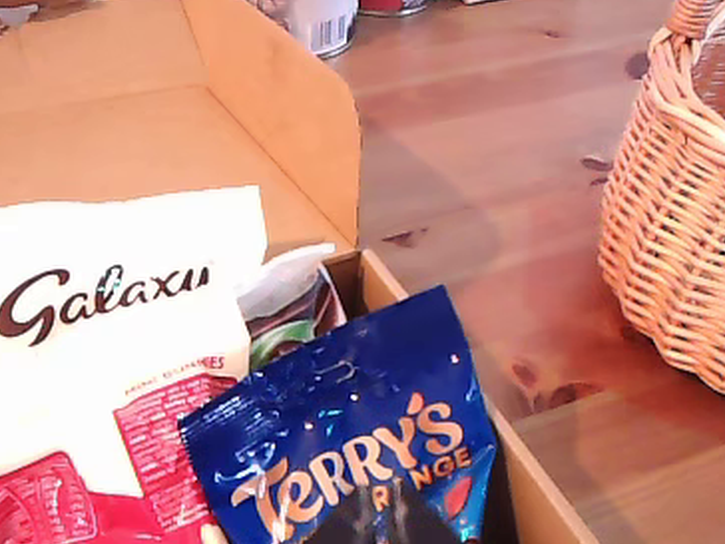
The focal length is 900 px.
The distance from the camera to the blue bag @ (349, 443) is 11.9 inches.
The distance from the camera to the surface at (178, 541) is 11.2 inches.
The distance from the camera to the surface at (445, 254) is 19.5 inches.
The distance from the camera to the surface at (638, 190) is 16.0 inches.
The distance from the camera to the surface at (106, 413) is 11.5 inches.
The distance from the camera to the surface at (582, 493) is 15.0 inches.
